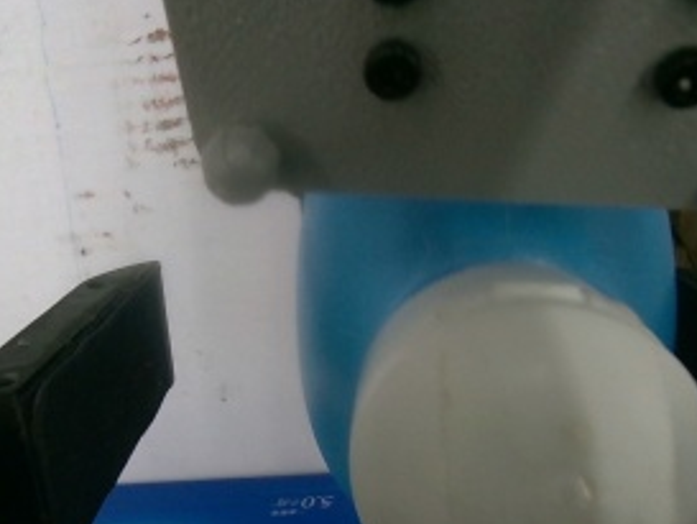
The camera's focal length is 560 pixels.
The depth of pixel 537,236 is 6.9 cm.
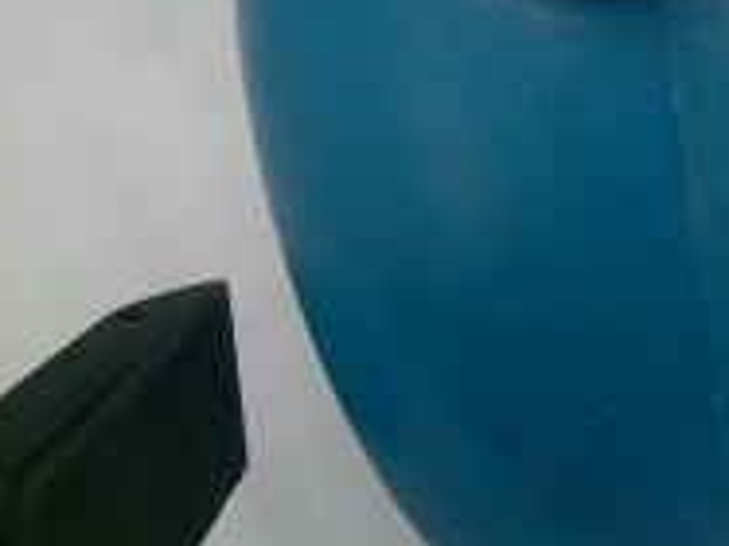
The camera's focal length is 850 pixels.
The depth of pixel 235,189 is 24.1 cm.
